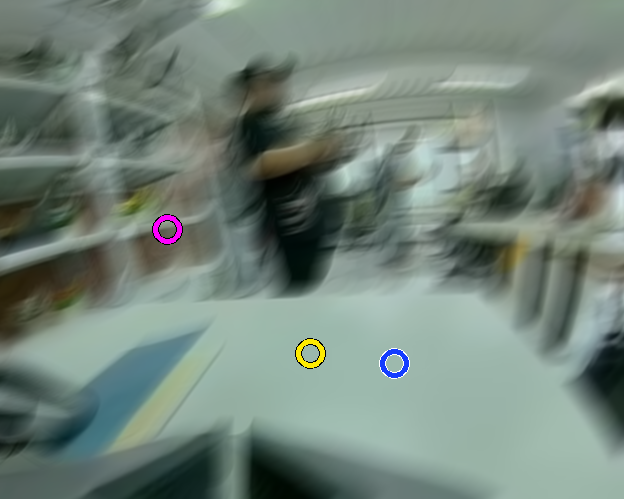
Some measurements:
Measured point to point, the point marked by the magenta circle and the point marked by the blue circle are 2.61 meters apart.
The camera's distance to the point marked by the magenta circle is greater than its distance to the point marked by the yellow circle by 2.05 meters.
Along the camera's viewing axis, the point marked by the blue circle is 0.26 meters out.
